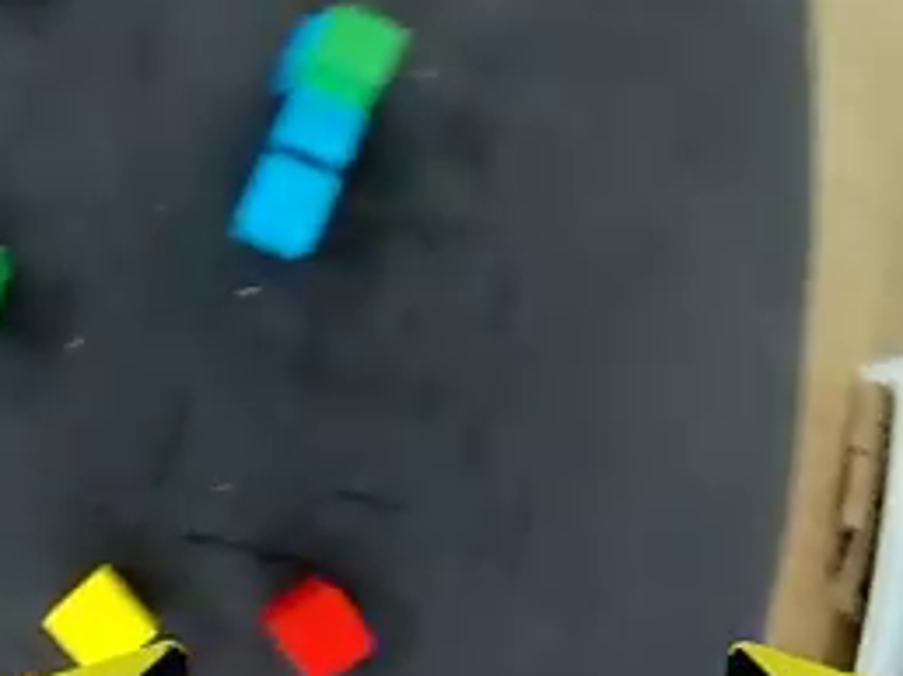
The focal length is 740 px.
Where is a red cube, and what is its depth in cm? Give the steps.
Pixel: (316, 628)
Opposite edges: (291, 588), (346, 670)
Apparent size = √((346 - 291)² + (670 - 588)²) = 99 px
Actual size ≈ 3.8 cm
Depth = focal length × actual size / apparent size = 740 × 3.8 / 99 = 28.4 cm
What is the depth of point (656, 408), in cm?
38.7
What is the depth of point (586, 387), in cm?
36.8
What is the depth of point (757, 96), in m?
0.462
